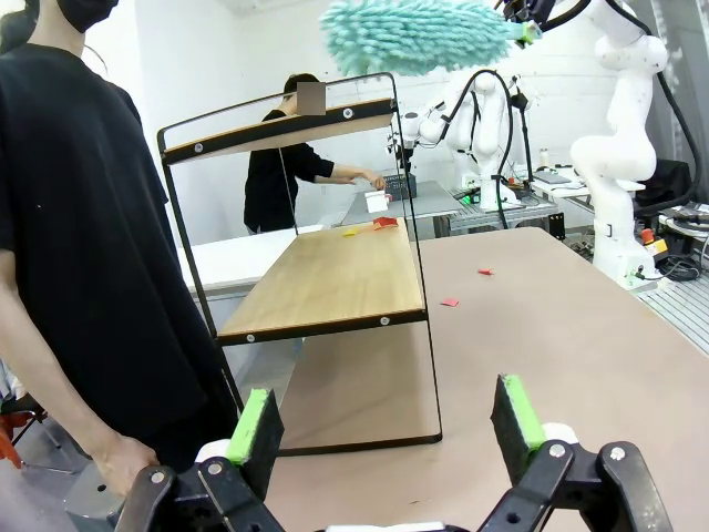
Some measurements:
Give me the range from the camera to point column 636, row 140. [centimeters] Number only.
75.2

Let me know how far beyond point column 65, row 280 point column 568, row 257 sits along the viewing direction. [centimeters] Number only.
38.5

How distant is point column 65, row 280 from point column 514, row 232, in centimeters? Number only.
104.3

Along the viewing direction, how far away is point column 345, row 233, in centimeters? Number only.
66.1

